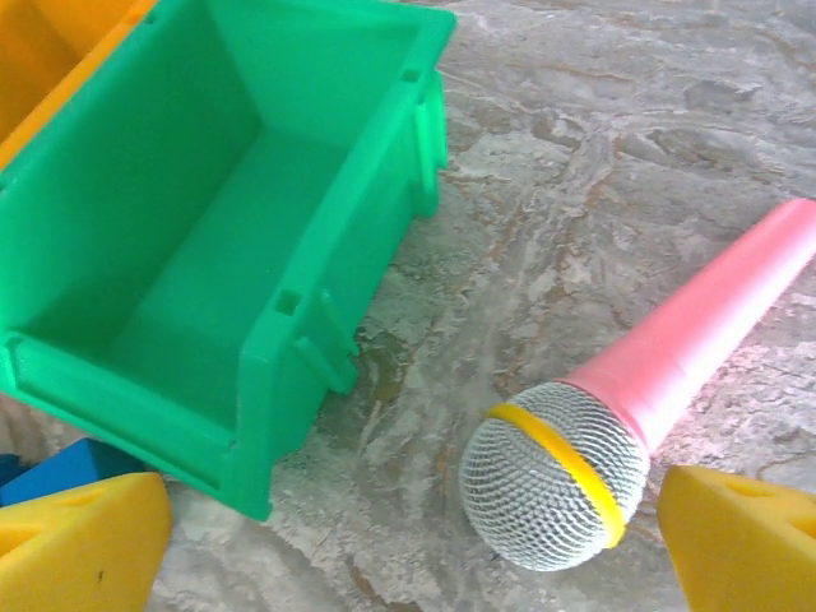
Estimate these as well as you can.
Question: Does the distance from the fingertips to the green bin located at (191,254), in a straight line, come to more than 0.3 m? True or false?
Answer: False.

Question: Given that the green bin located at (191,254) won't move, must the pink toy microphone located at (561,472) go left or right to reach it?
Answer: left

Question: Tell me whether the green bin located at (191,254) needs to go down or up in the image to reach the pink toy microphone located at (561,472).
Answer: down

Question: So to get the pink toy microphone located at (561,472) to the green bin located at (191,254), are we moving it closer to the camera or farther from the camera?
Answer: farther

